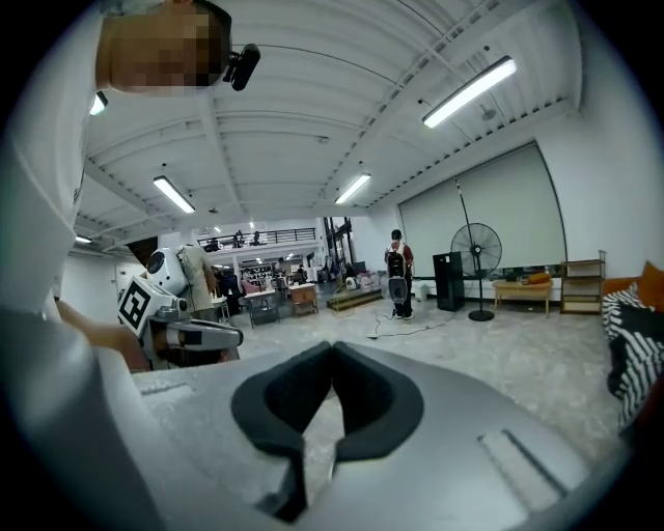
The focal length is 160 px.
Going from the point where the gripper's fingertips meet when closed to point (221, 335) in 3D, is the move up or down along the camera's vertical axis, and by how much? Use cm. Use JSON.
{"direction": "down", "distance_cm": 5.4}

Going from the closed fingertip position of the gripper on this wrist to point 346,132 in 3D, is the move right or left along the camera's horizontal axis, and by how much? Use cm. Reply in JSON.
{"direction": "right", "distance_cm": 17.4}

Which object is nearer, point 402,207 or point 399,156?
point 399,156

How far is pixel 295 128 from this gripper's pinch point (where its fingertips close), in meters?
2.34

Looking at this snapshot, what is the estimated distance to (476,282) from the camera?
2.43m

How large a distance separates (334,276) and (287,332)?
3.03 m

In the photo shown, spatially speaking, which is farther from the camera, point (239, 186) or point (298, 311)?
point (298, 311)

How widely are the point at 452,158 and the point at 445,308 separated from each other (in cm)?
303.1

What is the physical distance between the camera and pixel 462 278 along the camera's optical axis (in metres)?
2.44

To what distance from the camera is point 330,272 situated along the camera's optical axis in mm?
5589

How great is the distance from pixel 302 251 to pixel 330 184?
114.80 inches

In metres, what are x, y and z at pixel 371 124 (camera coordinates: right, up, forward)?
(0.511, 1.878, 1.648)

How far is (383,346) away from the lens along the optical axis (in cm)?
187.4

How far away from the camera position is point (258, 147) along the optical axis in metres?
1.75

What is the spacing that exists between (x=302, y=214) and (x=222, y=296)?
3149 mm

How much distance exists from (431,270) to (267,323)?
4.38 m

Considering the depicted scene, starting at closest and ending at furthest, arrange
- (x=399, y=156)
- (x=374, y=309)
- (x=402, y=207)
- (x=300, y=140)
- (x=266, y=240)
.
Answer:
(x=300, y=140), (x=399, y=156), (x=374, y=309), (x=402, y=207), (x=266, y=240)

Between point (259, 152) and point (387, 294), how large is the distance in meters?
4.28

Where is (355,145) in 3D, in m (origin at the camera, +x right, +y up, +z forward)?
(0.333, 1.854, 2.074)

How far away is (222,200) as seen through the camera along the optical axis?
2788mm

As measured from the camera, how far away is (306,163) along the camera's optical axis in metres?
2.35

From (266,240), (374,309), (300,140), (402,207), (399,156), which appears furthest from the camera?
(266,240)

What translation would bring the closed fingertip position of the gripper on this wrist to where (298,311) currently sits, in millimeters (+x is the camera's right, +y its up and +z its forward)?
(-926, -1189, 3805)

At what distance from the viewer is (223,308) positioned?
3.22 m

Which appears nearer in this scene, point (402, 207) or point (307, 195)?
point (307, 195)

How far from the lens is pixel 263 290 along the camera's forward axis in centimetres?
384.9

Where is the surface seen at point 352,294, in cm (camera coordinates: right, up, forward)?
(52.7, -86.2, 441.6)
